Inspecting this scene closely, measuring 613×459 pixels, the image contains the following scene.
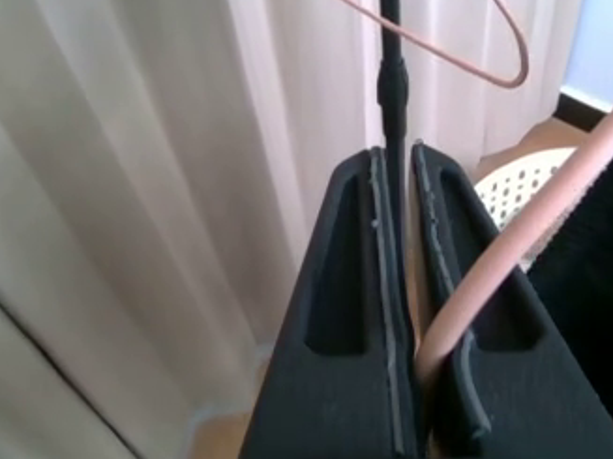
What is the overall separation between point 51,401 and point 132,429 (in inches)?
7.96

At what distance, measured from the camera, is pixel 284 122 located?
103.0 cm

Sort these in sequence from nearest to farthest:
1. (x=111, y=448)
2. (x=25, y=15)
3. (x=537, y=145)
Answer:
1. (x=25, y=15)
2. (x=111, y=448)
3. (x=537, y=145)

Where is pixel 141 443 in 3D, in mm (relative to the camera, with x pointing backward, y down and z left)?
(-1120, 378, 289)

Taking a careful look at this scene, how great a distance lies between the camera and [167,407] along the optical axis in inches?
46.55

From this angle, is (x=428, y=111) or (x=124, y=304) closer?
(x=124, y=304)

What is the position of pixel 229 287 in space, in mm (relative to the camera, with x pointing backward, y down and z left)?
(-1169, 108, 141)

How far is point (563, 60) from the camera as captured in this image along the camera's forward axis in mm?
1601

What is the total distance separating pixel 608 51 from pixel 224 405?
1.292 meters

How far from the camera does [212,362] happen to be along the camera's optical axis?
1.167m

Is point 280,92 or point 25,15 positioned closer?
point 25,15

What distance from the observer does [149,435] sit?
1135mm

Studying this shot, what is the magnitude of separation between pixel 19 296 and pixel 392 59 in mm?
551

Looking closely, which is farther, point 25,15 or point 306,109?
point 306,109

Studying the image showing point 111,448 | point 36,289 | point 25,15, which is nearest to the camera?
point 25,15

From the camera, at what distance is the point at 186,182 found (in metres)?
0.966

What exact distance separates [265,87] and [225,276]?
1.277ft

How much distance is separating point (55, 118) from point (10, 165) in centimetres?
8.2

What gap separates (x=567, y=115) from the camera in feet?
5.650

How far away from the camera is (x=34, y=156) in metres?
0.772

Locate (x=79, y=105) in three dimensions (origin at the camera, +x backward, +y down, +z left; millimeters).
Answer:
(-722, -145, 262)

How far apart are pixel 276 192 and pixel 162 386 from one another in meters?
0.424

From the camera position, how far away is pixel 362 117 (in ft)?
3.588
